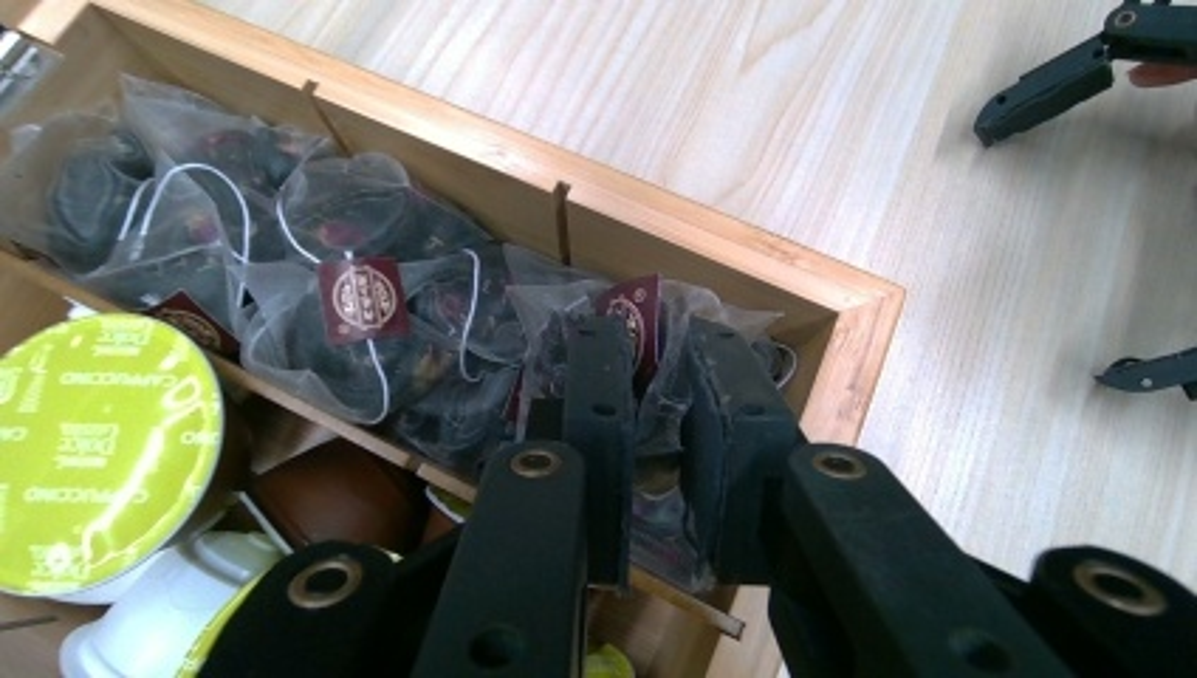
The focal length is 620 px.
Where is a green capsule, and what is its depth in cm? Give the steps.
Location: (100, 453)
Opposite edges: (112, 314), (112, 577)
Apparent span = 577 − 314 = 263 px
True span ≈ 5.2 cm
Distance = focal length × true span ÷ apparent span = 620 × 5.2 ÷ 263 = 12.3 cm
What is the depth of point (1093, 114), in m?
0.238
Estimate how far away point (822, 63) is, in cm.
24.6
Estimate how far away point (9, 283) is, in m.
0.170
